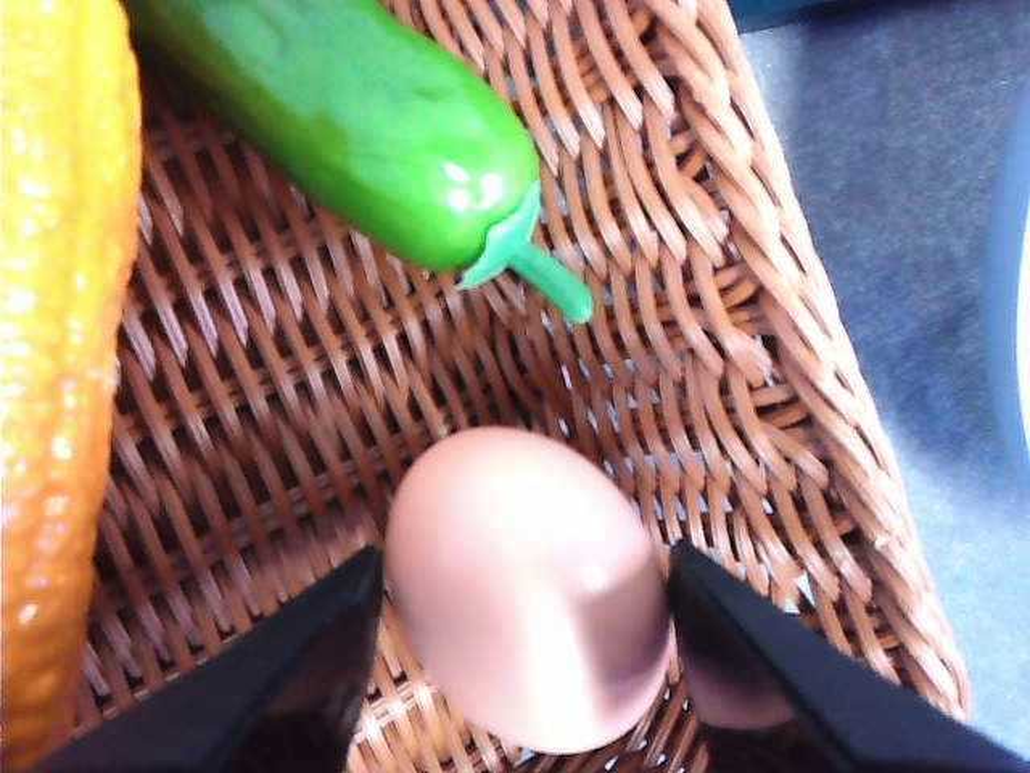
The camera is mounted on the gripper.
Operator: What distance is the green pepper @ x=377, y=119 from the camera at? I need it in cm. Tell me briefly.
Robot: The depth of the green pepper @ x=377, y=119 is 11.0 centimetres.
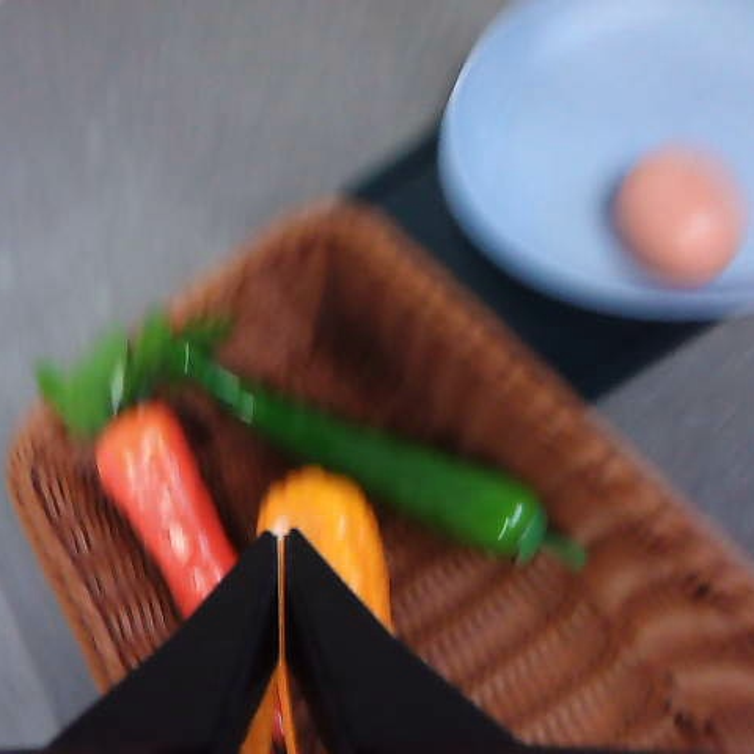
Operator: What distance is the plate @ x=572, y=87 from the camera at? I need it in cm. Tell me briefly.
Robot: The depth of the plate @ x=572, y=87 is 36.7 centimetres.
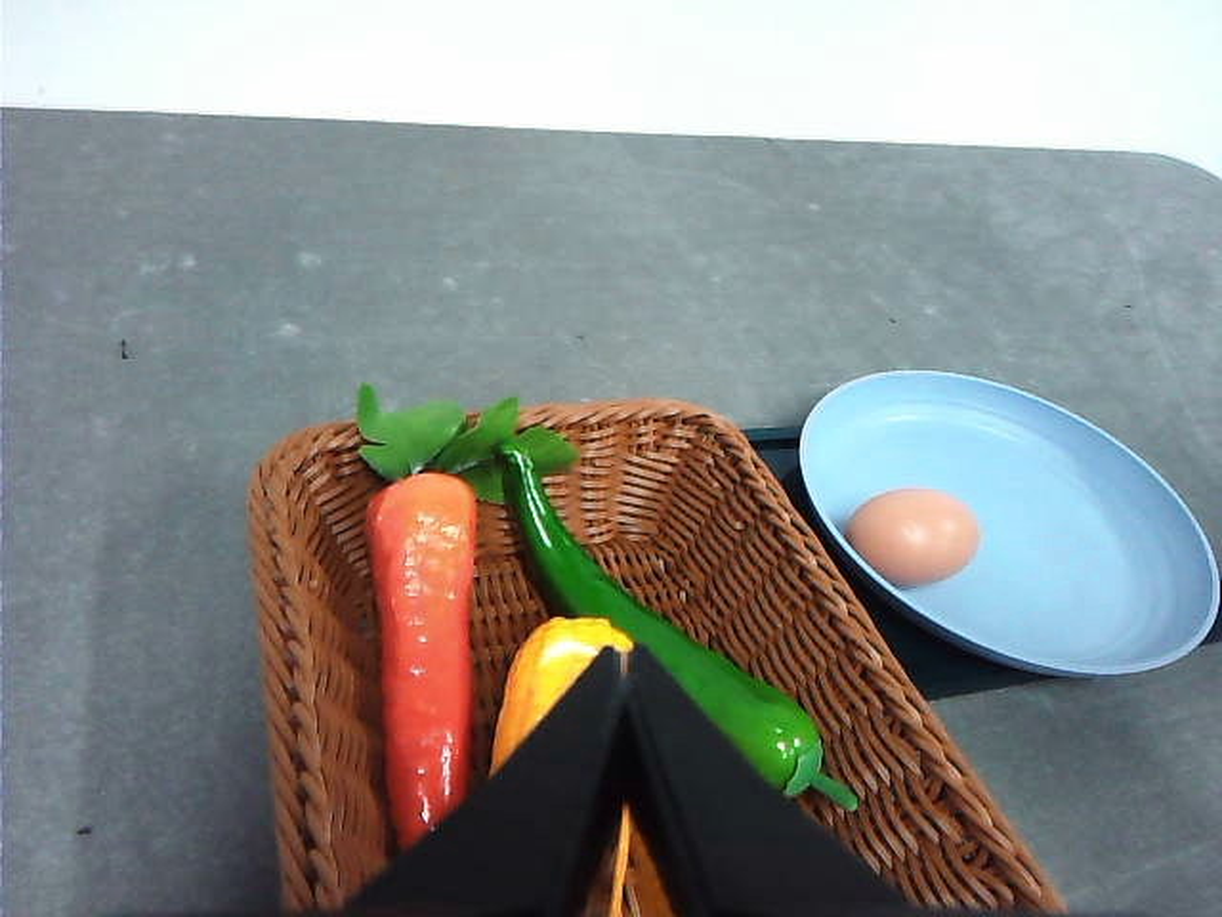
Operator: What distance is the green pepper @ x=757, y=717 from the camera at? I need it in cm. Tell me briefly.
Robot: The depth of the green pepper @ x=757, y=717 is 29.3 centimetres.
